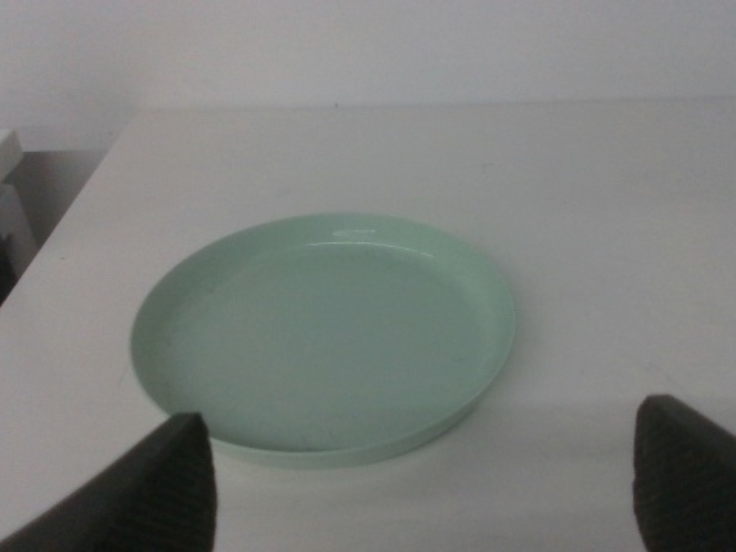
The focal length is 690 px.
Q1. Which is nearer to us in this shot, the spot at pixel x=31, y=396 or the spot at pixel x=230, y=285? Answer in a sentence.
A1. I'd say the spot at pixel x=31, y=396.

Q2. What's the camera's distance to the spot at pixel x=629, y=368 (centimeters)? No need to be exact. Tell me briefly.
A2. Estimated at 31 cm.

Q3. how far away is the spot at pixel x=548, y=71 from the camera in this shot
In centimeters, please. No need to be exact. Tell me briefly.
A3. Approximately 58 cm.

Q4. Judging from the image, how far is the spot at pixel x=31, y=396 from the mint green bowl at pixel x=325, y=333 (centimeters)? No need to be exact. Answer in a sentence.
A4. I'd say 13 cm.

